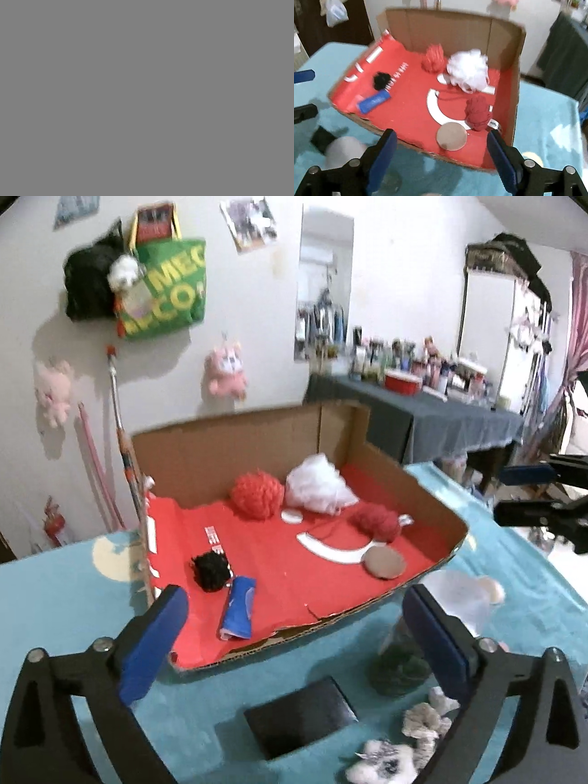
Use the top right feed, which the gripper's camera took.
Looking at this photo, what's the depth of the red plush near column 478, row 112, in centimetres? 26.7 cm or so.
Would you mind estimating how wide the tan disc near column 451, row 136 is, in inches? Around 2.2 in across.
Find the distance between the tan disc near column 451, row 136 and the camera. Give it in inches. 10.4 in.
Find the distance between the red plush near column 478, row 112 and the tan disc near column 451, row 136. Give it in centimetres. It comes to 6.4 cm.
